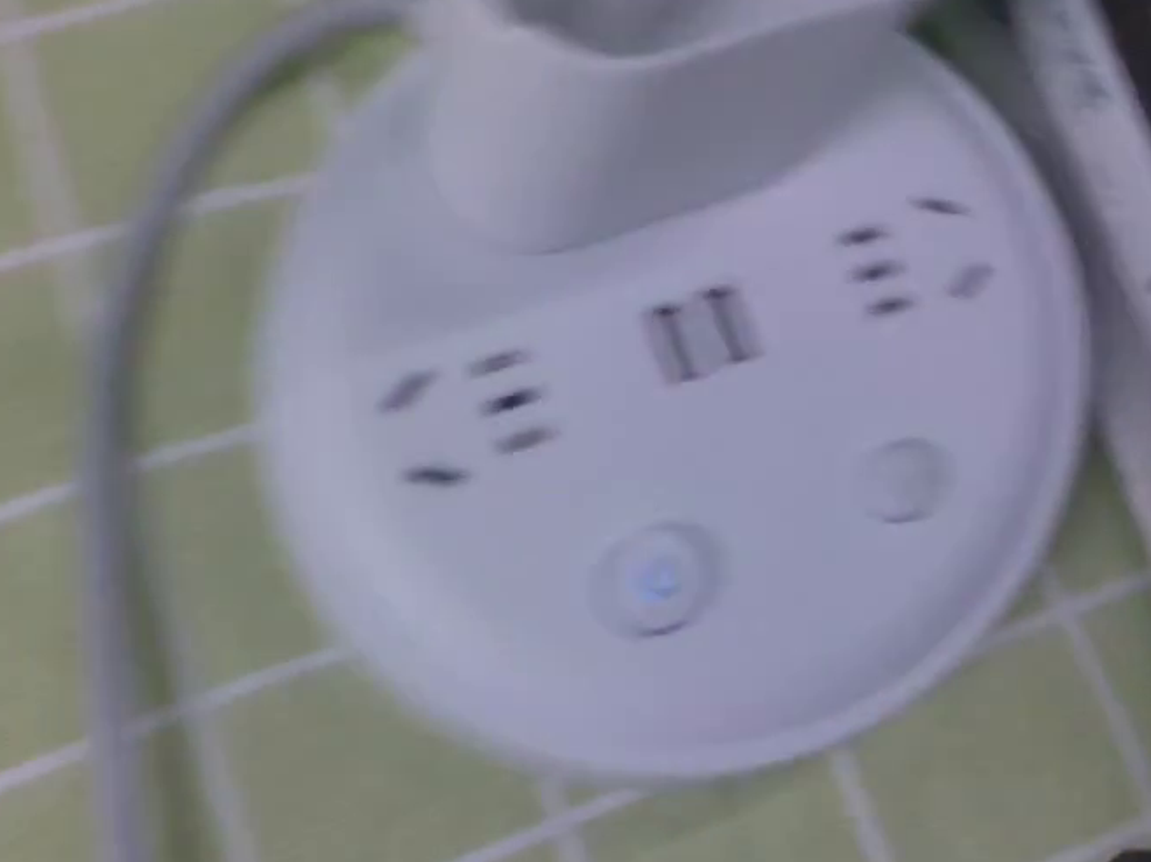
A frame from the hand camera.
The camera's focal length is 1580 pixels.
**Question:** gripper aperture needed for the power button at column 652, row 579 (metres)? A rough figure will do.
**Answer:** 0.02 metres

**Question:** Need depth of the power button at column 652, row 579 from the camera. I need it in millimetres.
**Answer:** I'd estimate 239 millimetres.

